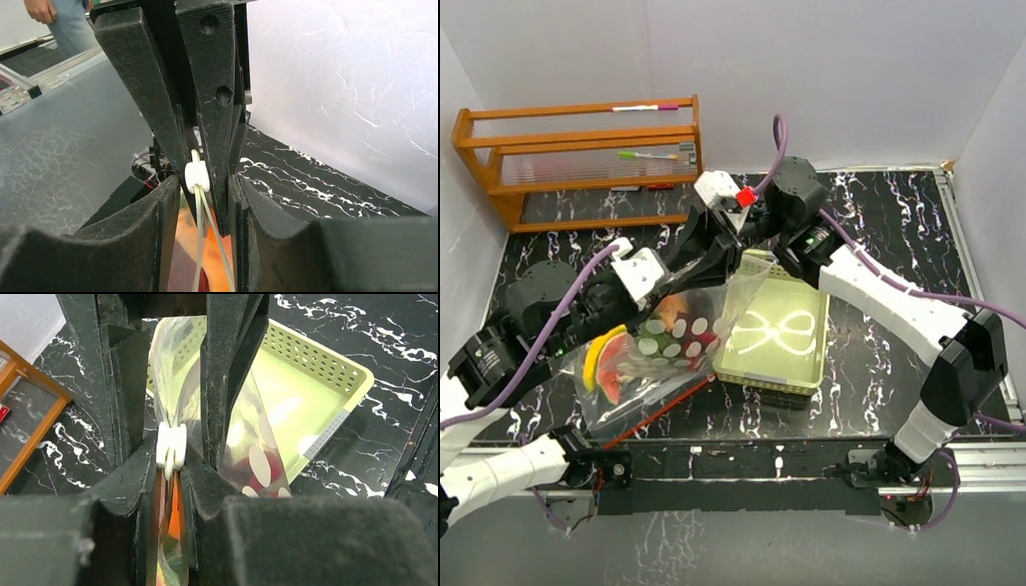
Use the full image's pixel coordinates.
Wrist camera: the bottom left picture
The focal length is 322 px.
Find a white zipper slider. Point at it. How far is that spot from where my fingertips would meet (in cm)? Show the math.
Where the fingertips would meet: pixel (169, 440), depth ≈ 14.9 cm
White zipper slider: pixel (171, 447), depth ≈ 11.9 cm
Ahead = object depth - fingertip depth = 11.9 - 14.9 = -3.0 cm
Right of the fingertips ≈ 0.1 cm
Down from the fingertips ≈ -0.1 cm
Total distance = sqrt(ahead^2 + right^2 + down^2) = sqrt((-3.0)^2 + 0.1^2 + (-0.1)^2) = 3.0 cm
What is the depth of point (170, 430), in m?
0.131
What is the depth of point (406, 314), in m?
0.517
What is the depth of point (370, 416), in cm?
46.4
